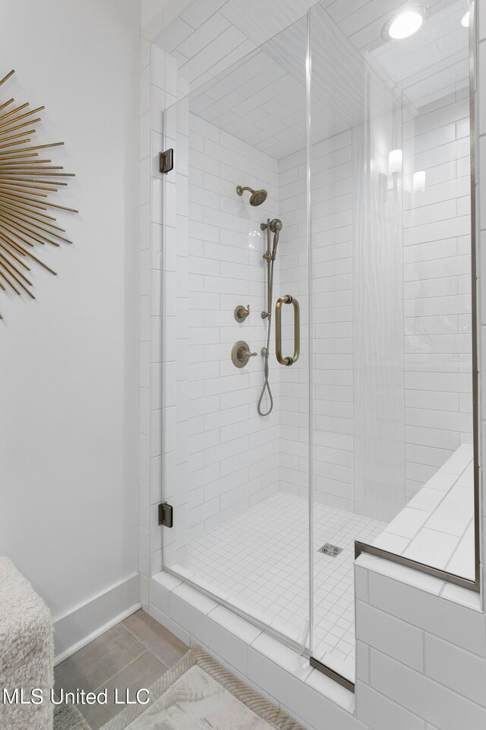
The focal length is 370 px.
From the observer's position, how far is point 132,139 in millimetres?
1580

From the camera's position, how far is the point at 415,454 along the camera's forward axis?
1.00 metres

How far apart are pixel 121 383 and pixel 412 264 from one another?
46.3 inches

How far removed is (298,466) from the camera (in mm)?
1421

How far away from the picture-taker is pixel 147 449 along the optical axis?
1.60m

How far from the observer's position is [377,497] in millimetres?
1075

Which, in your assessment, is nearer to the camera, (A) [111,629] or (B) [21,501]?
(B) [21,501]

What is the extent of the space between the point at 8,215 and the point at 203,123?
0.97 m

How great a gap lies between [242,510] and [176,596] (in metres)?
0.47

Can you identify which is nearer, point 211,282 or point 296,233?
point 296,233

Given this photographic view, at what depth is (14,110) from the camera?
47.4 inches

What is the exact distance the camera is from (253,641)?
1.22 meters

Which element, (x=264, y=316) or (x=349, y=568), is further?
(x=264, y=316)

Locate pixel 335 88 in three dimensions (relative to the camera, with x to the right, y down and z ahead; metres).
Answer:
(0.29, -0.87, 1.16)

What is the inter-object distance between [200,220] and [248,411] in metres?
0.91

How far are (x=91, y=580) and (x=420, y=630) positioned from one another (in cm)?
121

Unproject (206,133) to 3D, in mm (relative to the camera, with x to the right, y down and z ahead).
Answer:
(-169, -1058, 1691)

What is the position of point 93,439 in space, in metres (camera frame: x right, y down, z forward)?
(-0.59, 0.29, 1.46)

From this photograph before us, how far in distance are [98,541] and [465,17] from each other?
1968mm

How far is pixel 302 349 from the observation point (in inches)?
51.4

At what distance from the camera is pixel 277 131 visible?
1.50 m
